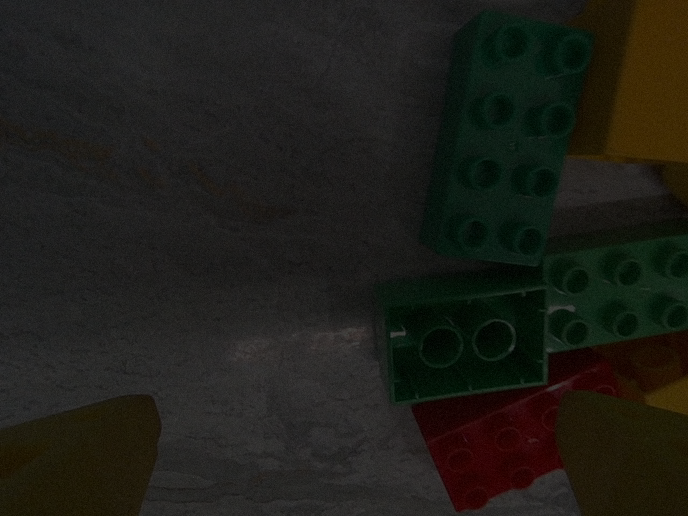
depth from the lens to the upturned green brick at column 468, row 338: 0.126 meters.
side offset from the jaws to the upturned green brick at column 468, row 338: 0.034 meters to the right.
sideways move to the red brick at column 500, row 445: 0.046 meters to the right.
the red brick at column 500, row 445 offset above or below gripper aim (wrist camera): 0.039 meters down.
